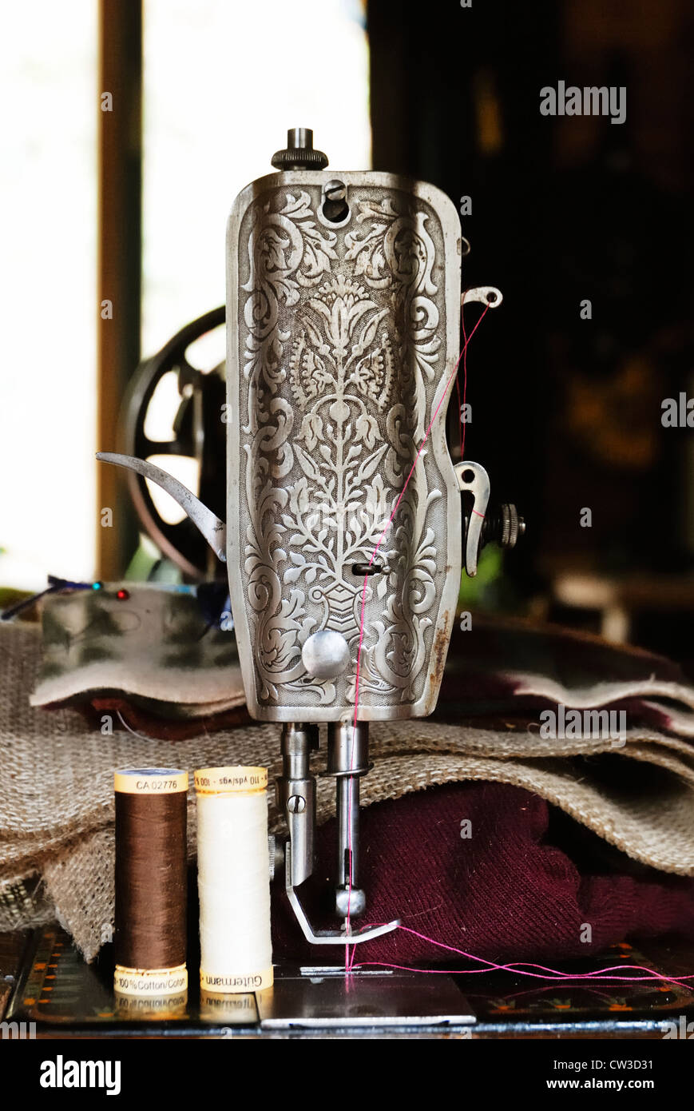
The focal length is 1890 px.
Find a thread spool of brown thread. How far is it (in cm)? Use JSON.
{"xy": [150, 881], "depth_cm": 44.8}
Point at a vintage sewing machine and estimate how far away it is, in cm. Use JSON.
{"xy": [336, 472], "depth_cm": 45.8}
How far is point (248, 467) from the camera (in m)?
0.46
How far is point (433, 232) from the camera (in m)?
0.46
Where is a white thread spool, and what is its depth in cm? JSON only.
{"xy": [233, 879], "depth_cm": 44.7}
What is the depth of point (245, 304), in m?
0.46
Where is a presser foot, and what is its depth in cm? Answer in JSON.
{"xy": [329, 933], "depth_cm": 46.6}
